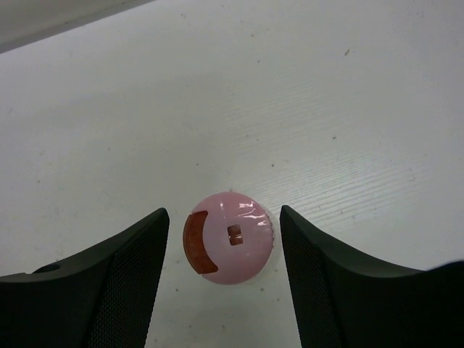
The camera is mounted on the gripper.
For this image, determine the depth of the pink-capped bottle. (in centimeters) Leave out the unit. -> 14.2
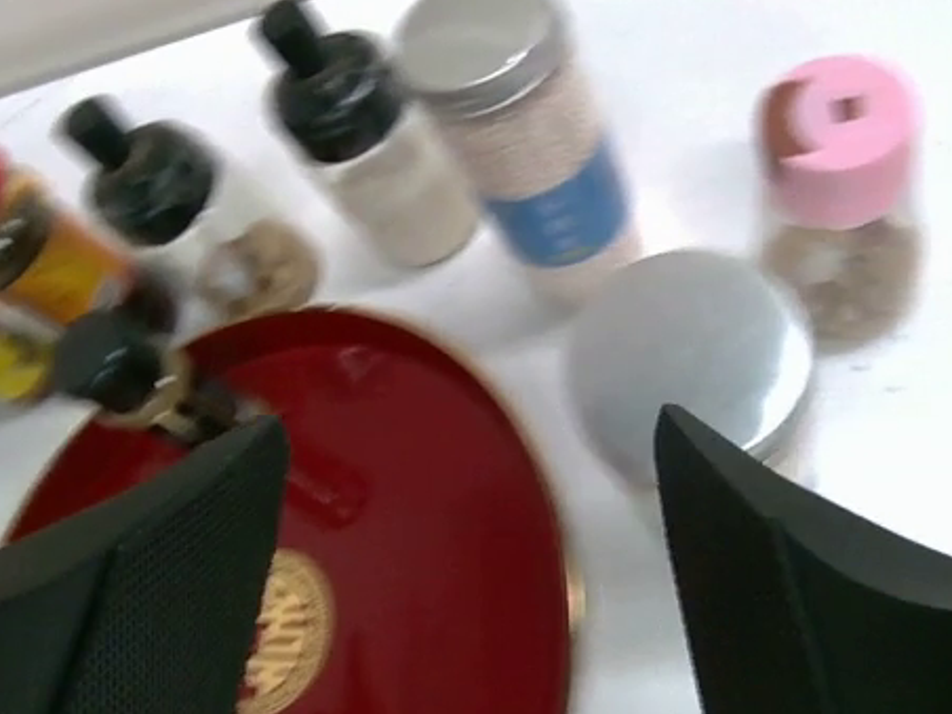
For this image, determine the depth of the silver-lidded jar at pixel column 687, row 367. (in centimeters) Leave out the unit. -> 19.0
